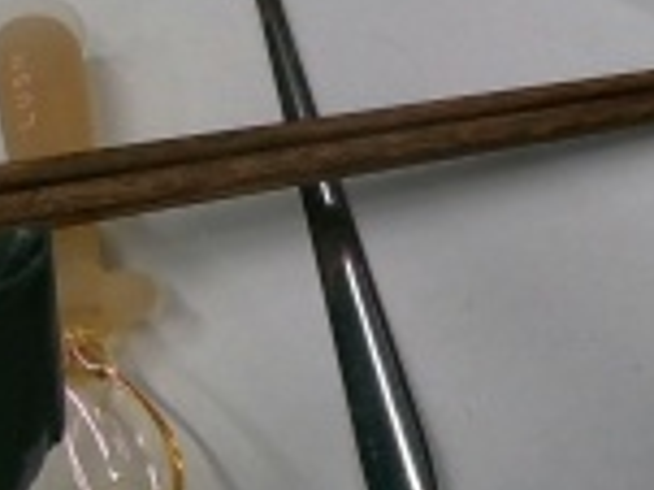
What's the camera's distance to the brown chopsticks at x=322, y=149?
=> 161 mm
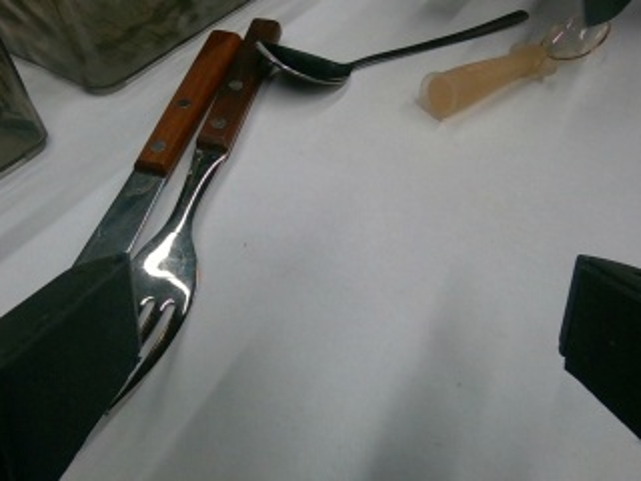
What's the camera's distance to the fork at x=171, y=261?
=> 143 mm
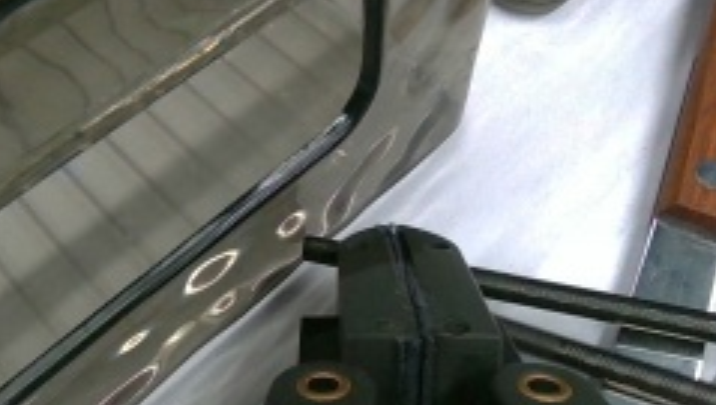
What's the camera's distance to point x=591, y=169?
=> 135 mm
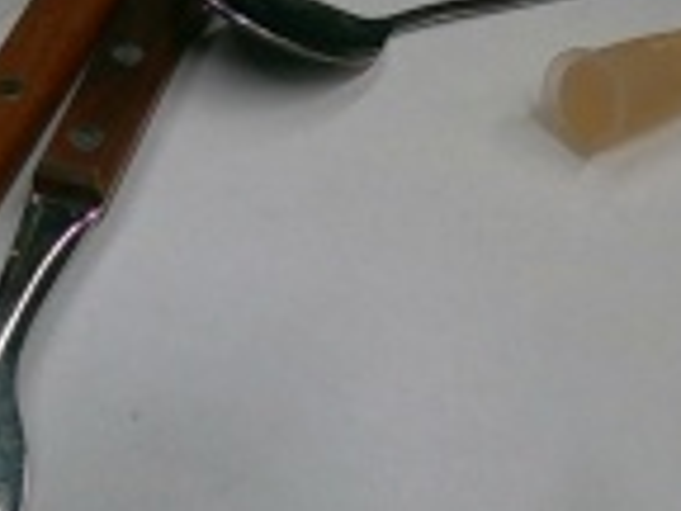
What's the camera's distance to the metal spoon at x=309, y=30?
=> 220 mm
